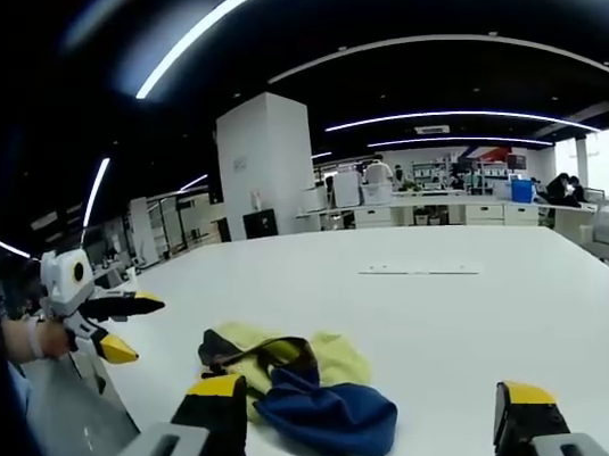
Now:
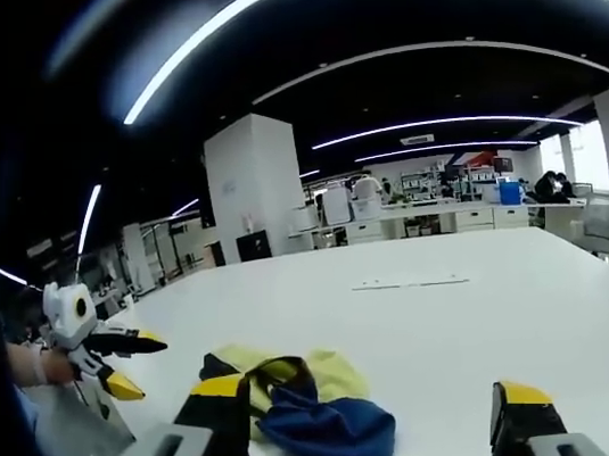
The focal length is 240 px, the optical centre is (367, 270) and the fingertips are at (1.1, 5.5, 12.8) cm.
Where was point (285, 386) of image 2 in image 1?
[286, 367]
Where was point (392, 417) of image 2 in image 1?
[394, 407]
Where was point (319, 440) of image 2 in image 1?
[319, 426]
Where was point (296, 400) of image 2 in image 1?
[298, 382]
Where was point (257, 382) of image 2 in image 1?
[258, 362]
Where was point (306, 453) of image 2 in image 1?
[306, 439]
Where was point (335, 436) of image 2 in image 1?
[335, 422]
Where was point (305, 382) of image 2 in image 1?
[308, 365]
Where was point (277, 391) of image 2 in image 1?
[278, 372]
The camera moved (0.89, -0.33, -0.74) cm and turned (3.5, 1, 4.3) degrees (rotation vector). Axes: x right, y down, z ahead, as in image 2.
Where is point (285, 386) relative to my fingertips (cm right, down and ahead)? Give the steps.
Match in image 1: (286, 367)
Lens distortion: too large to triangulate
Depth ≈ 23.1 cm
Right of the camera ≈ -9.1 cm
Down from the camera ≈ 12.7 cm
Offset = (right, down, depth) − fingertips = (-9.1, 12.7, 23.1) − (1.1, 5.5, 12.8) = (-10.2, 7.2, 10.3) cm
Between the fingers? no
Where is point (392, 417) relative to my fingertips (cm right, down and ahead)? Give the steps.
Match in image 1: (394, 407)
Lens distortion: too large to triangulate
Depth ≈ 19.7 cm
Right of the camera ≈ 2.3 cm
Down from the camera ≈ 14.0 cm
Offset = (right, down, depth) − fingertips = (2.3, 14.0, 19.7) − (1.1, 5.5, 12.8) = (1.2, 8.5, 6.9) cm
Between the fingers? no
